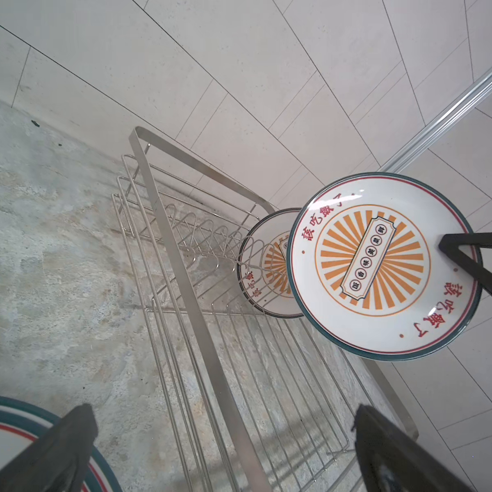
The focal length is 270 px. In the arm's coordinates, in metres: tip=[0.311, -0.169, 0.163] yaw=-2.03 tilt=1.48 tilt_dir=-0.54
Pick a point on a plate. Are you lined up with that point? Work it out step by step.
Plate: pixel (382, 292)
Going straight down, the gripper lands: below the picture
Offset right in the picture ≈ 0.182 m
Offset up in the picture ≈ 0.162 m
Picture right, in the arm's axes = (cos(yaw), sin(yaw)) = (cos(-2.03), sin(-2.03)) = (-0.443, -0.896)
Picture up, in the arm's axes = (-sin(yaw), cos(yaw)) = (0.896, -0.443)
Move = offset right × picture right + offset up × picture up = 0.182 × (-0.443, -0.896) + 0.162 × (0.896, -0.443) = (0.065, -0.235) m
New position = tip + move = (0.311, -0.169) + (0.065, -0.235) = (0.376, -0.404) m
Length of the move = √(0.065² + (-0.235)²) = 0.244 m
Lined up (within 0.02 m)? 0.244 ≥ 0.02, so no
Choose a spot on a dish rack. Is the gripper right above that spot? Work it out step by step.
Dish rack: pixel (256, 378)
Going straight down, the gripper lands: below the picture
Offset right in the picture ≈ 0.187 m
Offset up in the picture ≈ 0.179 m
Picture right, in the arm's axes = (cos(yaw), sin(yaw)) = (cos(-2.03), sin(-2.03)) = (-0.443, -0.896)
Picture up, in the arm's axes = (-sin(yaw), cos(yaw)) = (0.896, -0.443)
Move = offset right × picture right + offset up × picture up = 0.187 × (-0.443, -0.896) + 0.179 × (0.896, -0.443) = (0.078, -0.247) m
New position = tip + move = (0.311, -0.169) + (0.078, -0.247) = (0.389, -0.416) m
Length of the move = √(0.078² + (-0.247)²) = 0.259 m
Lined up (within 0.02 m)? 0.259 ≥ 0.02, so no
